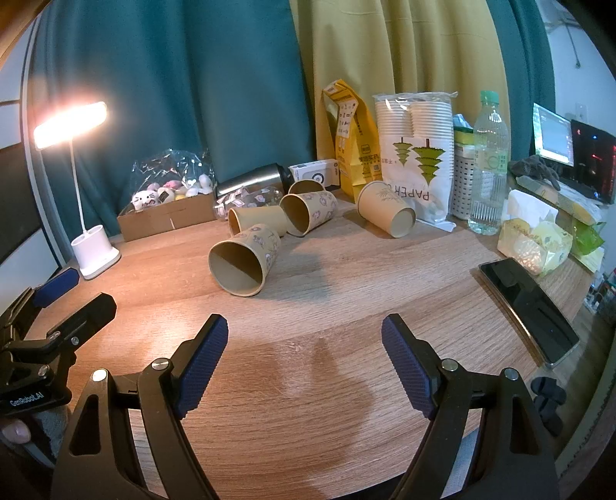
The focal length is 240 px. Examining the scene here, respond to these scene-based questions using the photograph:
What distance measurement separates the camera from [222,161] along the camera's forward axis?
519 millimetres

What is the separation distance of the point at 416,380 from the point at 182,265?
37.0 cm

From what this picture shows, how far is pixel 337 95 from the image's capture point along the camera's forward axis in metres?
0.427

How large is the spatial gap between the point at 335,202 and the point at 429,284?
22.2cm

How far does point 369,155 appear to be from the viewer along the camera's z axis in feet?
1.472

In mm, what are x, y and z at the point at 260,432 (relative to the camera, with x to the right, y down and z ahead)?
(-33, 131, 135)

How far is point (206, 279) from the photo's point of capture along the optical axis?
0.313 metres

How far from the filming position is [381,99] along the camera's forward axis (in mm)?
346

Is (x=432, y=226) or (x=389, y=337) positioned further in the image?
(x=432, y=226)

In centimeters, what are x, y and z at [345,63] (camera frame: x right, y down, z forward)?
(10.0, -46.7, 43.9)

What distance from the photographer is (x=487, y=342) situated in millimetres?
164

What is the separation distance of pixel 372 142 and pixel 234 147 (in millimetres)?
313

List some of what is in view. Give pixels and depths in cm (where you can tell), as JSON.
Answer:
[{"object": "cup", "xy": [245, 260], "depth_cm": 30.3}, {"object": "steel flask", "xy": [254, 179], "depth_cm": 50.5}, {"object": "cardboard box", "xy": [166, 221], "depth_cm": 47.3}, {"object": "phone", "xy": [528, 308]}, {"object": "yellow bag", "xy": [349, 154], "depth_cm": 44.9}, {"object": "wooden worktop", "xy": [347, 308], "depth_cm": 24.0}]

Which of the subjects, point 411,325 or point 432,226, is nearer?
point 411,325

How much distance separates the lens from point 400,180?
0.377 metres

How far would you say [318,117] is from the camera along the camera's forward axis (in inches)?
19.57

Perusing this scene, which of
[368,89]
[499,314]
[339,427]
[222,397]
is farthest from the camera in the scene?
[368,89]

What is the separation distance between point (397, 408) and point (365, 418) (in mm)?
26
